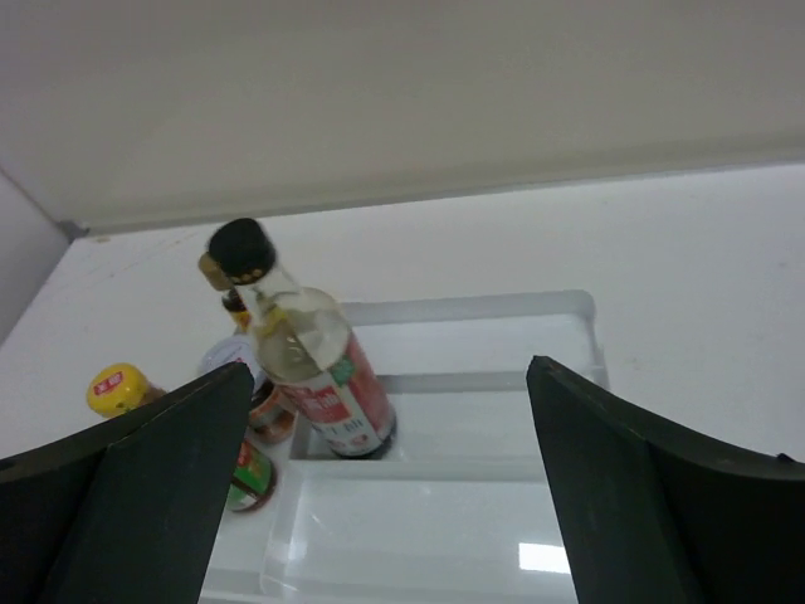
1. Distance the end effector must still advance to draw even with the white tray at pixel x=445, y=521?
39 mm.
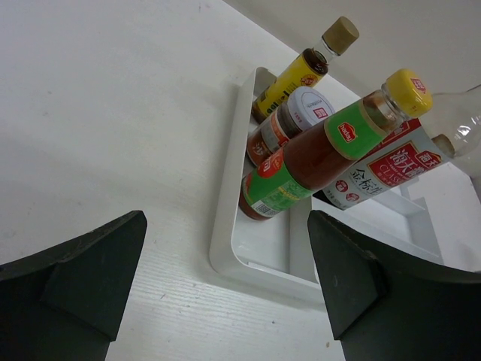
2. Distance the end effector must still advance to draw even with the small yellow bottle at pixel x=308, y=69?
219 mm.
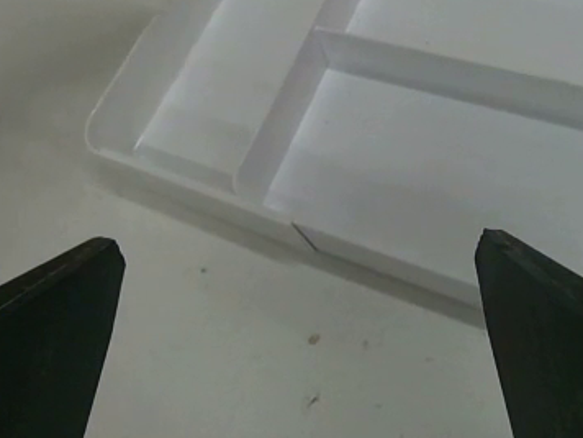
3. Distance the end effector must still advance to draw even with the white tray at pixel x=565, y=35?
182 mm.
